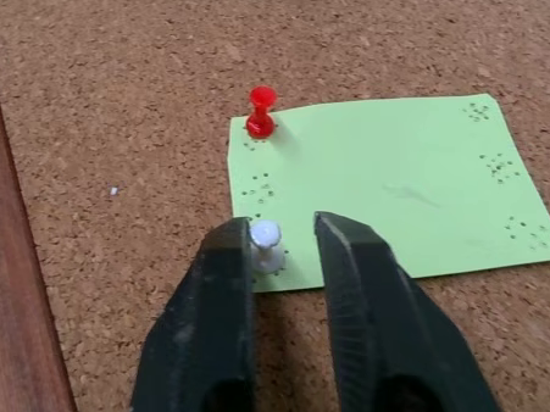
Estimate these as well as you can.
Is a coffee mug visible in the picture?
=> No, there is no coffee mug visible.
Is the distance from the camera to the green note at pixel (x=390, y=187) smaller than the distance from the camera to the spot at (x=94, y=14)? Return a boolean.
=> true
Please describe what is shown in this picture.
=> The picture shows a light green piece of paper on a brown corkboard with a red pushpin and a white pushpin at its left side, the white one lying between two dark gripper jaws.
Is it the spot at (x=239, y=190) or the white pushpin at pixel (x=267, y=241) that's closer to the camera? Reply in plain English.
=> Looking at the spot at (x=239, y=190) and the white pushpin at pixel (x=267, y=241), the camera sits closer to the white pushpin at pixel (x=267, y=241).
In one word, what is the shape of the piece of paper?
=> Rectangular
